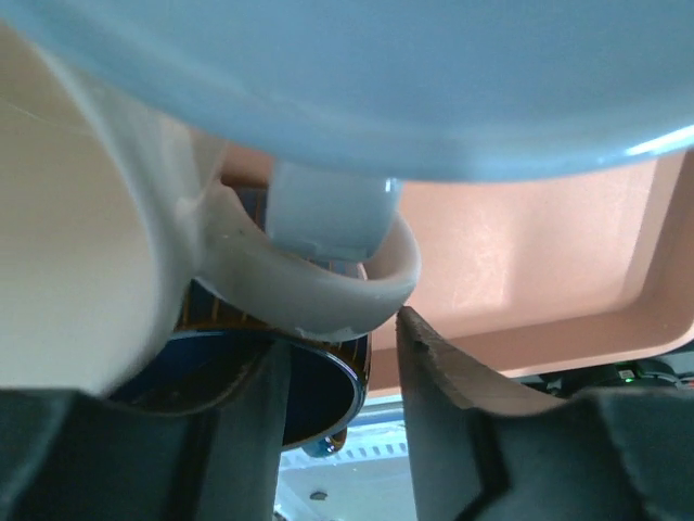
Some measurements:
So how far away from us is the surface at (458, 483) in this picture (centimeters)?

Close to 7.4 centimeters.

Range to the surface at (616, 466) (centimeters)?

It's about 3.6 centimeters away.

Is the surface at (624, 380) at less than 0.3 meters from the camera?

yes

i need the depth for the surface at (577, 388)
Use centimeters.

Close to 25.6 centimeters.

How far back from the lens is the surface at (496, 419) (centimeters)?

Somewhere near 5.4 centimeters.

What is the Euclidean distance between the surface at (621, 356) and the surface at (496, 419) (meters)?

About 0.167 meters apart.

